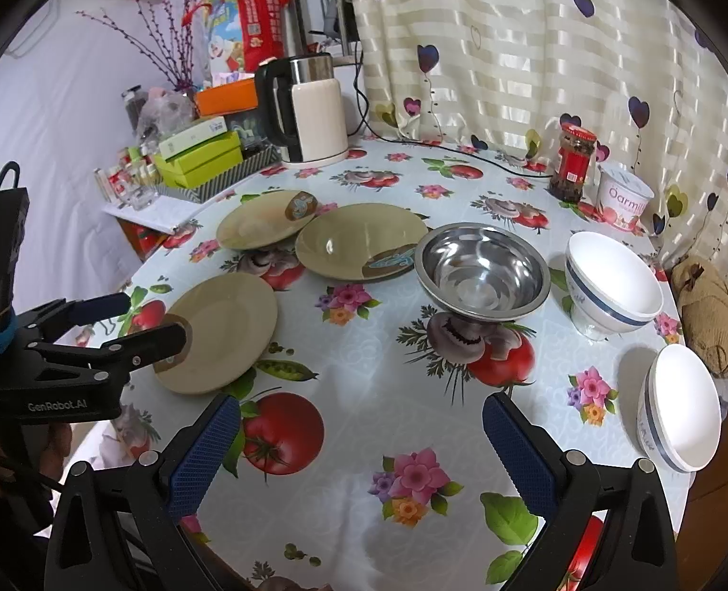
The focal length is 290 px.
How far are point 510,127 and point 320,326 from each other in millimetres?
555

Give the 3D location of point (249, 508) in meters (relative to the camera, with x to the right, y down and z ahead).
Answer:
(-0.080, 0.147, 0.152)

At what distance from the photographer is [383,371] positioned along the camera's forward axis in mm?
224

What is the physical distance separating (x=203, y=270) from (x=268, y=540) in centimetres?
32.0

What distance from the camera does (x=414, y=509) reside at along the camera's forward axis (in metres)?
0.149

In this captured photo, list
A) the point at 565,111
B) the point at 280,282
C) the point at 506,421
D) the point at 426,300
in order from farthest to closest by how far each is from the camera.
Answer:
the point at 565,111 → the point at 280,282 → the point at 426,300 → the point at 506,421

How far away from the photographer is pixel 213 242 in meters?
0.385

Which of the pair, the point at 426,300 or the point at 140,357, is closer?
the point at 140,357

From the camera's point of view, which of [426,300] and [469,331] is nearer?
[469,331]

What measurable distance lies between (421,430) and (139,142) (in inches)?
43.34

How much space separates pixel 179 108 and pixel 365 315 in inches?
33.63

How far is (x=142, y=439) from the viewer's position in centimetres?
18.5

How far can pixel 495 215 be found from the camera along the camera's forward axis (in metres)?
0.368

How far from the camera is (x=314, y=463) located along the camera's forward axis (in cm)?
17.6

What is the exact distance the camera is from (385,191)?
0.428m

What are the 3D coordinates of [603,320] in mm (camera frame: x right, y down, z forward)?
(192, 17, 176)

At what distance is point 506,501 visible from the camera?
142mm

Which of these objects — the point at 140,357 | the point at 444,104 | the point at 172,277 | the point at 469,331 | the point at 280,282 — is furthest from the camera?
the point at 444,104

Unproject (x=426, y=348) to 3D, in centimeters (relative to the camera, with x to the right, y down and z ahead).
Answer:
(5.2, 4.4, 23.5)

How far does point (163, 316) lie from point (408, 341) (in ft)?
0.922

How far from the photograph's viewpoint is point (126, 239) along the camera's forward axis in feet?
2.845

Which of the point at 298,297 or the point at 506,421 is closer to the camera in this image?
the point at 506,421

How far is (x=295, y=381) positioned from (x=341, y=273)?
11.3 cm
